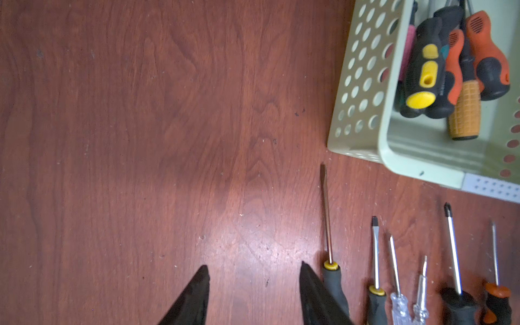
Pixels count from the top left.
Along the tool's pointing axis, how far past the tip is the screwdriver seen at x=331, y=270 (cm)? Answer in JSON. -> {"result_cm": 6.2}
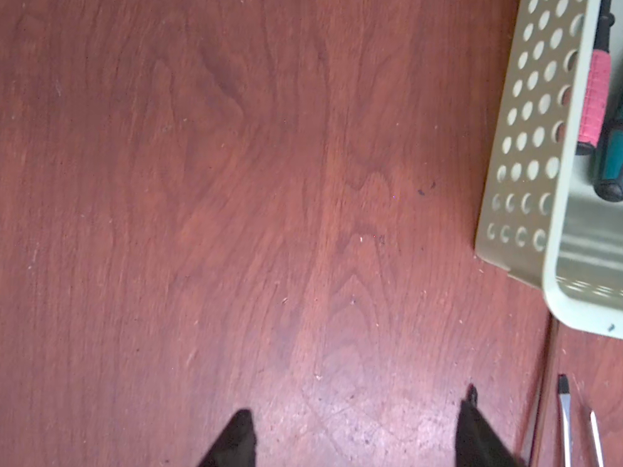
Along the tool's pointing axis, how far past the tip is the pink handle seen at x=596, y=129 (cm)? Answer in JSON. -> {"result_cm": 16.1}
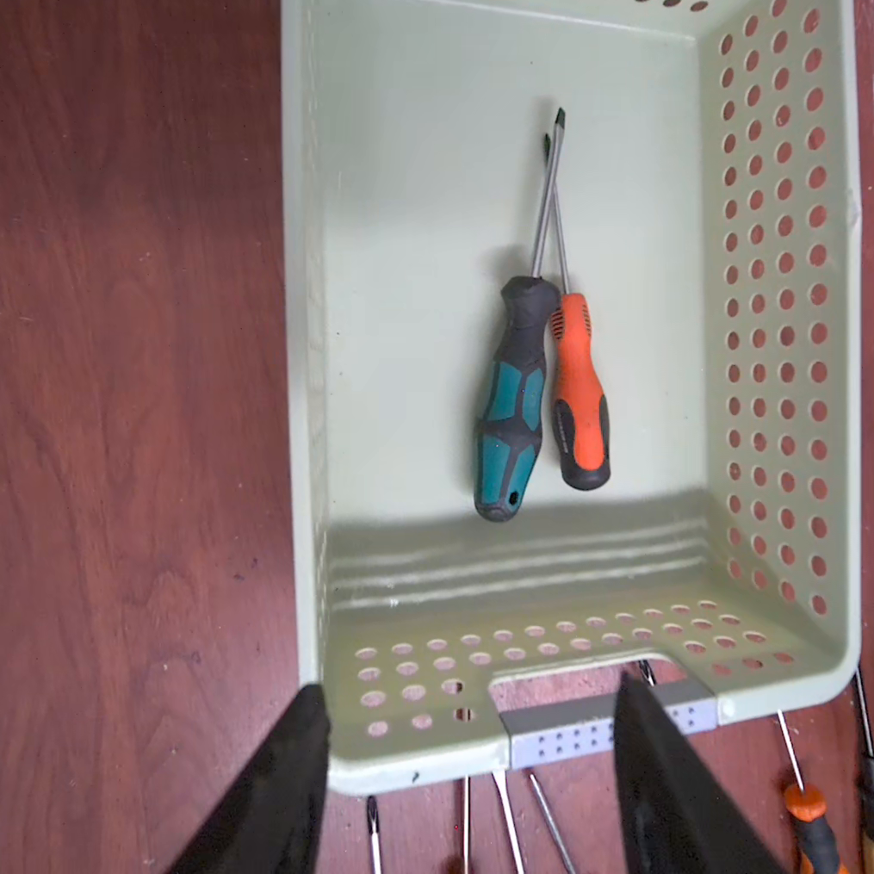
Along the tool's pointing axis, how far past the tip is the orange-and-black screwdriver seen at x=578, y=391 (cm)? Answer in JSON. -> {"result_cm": 16.4}
